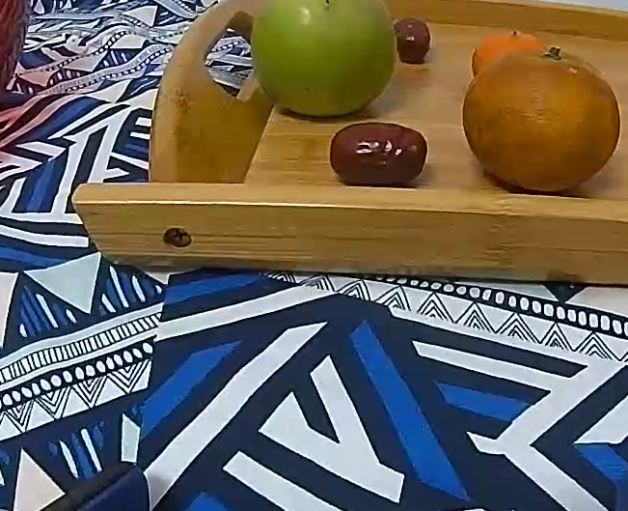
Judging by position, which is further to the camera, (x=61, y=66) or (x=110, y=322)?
(x=61, y=66)

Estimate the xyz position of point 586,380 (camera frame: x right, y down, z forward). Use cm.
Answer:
(7.1, 3.2, 17.6)

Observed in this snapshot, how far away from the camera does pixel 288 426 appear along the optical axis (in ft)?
0.559

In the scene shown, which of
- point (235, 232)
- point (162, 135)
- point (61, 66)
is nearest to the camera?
point (235, 232)

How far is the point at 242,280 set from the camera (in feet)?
0.706

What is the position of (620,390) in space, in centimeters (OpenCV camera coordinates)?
(7.9, 3.5, 17.2)

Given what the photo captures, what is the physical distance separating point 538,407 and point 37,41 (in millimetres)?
459

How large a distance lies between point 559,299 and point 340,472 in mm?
86

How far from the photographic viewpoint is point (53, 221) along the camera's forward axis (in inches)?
9.98

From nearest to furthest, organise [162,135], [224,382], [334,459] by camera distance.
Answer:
[334,459], [224,382], [162,135]

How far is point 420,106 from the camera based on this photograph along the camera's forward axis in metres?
0.299

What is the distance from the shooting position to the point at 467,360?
184 mm

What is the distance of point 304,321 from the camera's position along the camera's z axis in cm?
20.0

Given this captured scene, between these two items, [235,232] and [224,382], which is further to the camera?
[235,232]

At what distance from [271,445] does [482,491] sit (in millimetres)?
51

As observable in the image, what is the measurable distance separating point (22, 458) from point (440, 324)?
11.7 centimetres

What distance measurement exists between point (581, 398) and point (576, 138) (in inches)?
3.27

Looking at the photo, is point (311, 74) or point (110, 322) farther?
point (311, 74)

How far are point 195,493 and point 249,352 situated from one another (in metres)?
0.045

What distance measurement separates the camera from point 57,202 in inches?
10.48

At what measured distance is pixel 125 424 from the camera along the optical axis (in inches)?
6.85

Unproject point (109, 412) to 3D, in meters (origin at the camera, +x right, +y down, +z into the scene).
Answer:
(-0.053, 0.040, 0.177)

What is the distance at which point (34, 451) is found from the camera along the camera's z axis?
0.168 m
